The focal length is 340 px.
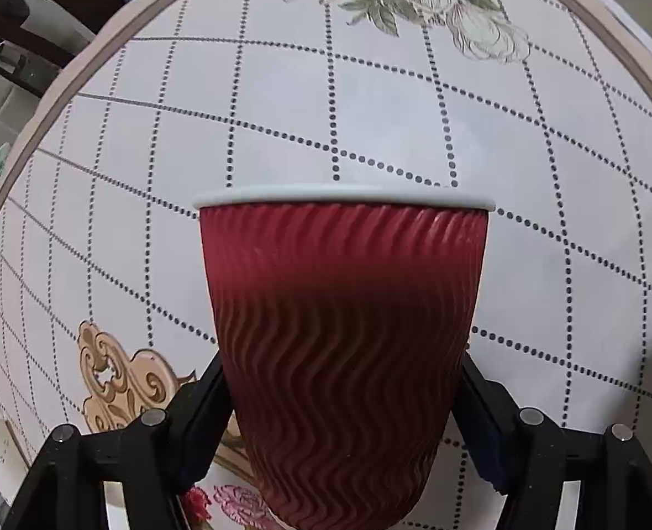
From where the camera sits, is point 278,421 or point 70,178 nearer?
point 278,421

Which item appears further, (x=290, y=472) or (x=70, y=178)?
(x=70, y=178)

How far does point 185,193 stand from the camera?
183mm

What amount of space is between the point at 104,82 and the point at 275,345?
0.917ft

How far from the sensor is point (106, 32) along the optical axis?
0.213 meters

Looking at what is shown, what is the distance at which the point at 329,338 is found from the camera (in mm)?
69

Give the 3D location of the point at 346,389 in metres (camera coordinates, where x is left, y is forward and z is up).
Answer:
(-0.004, 0.072, -0.028)

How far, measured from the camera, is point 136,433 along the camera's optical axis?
0.067 metres

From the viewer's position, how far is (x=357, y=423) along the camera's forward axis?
7.5 cm

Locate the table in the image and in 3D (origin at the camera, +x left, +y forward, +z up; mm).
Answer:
(587, 215), at (-139, 140, 26)

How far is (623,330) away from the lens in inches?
5.18

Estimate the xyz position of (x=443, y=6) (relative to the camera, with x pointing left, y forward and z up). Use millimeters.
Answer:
(-73, 160, 164)

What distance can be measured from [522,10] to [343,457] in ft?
0.867

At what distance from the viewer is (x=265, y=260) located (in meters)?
0.067

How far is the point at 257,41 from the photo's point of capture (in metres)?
0.182

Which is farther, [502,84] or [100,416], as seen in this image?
[100,416]

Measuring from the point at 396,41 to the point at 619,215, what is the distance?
0.538ft

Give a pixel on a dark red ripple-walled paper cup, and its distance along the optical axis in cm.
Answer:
(344, 353), 7.0 cm

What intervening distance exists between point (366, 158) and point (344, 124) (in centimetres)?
2.3
